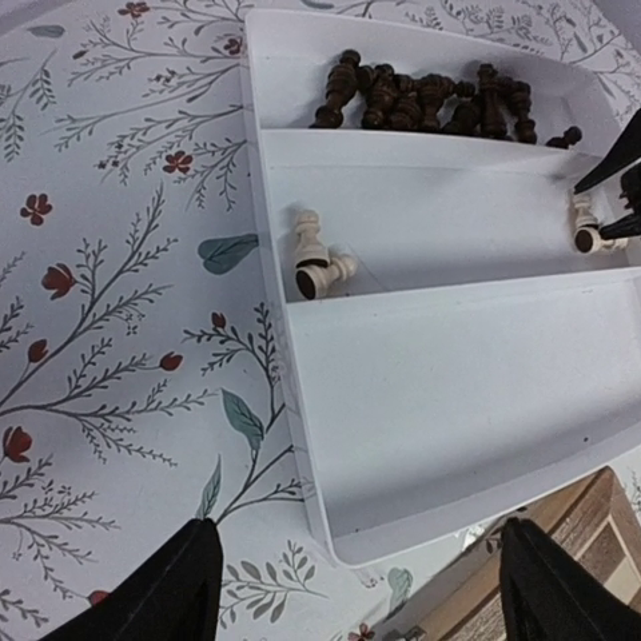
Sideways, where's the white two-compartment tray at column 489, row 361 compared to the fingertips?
right: 6.7 centimeters
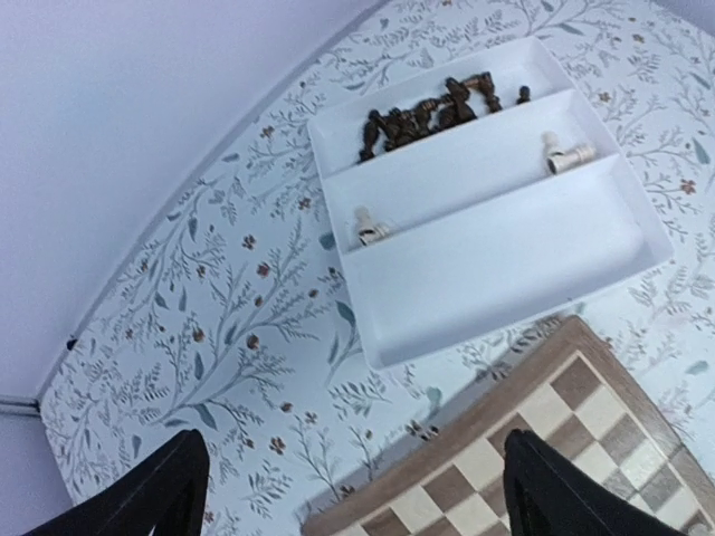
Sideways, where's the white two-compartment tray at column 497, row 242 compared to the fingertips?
right: 12.2 centimeters
